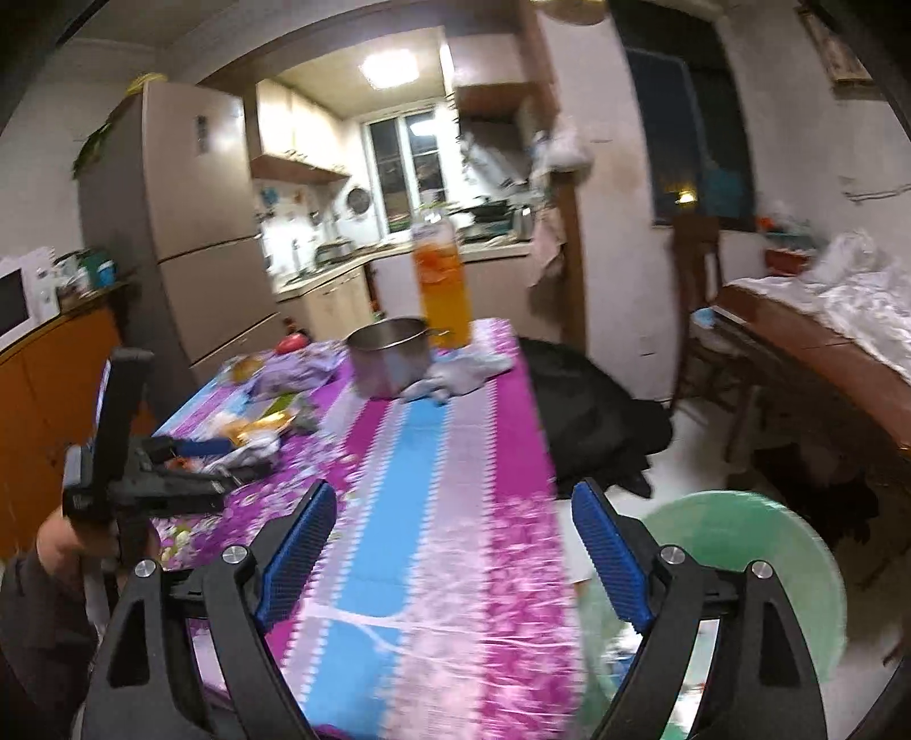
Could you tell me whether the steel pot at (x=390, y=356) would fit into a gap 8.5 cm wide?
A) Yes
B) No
B)
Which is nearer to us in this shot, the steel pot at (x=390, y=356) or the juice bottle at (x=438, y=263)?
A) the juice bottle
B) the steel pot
B)
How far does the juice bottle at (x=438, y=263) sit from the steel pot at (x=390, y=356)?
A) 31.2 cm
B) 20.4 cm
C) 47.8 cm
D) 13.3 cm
B)
